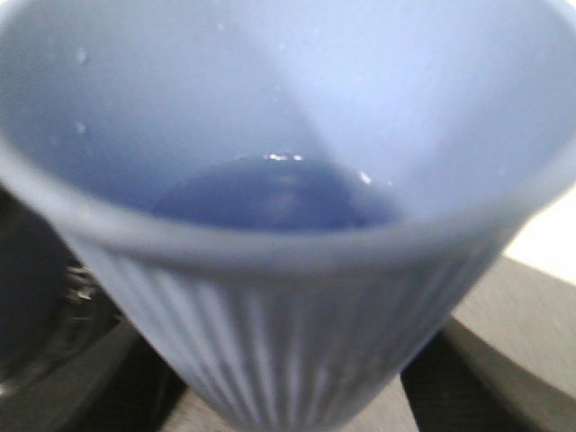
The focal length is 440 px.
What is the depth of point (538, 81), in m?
0.07
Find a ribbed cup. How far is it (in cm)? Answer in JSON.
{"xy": [280, 271], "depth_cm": 5.0}
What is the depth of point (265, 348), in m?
0.06
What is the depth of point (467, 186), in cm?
9.1
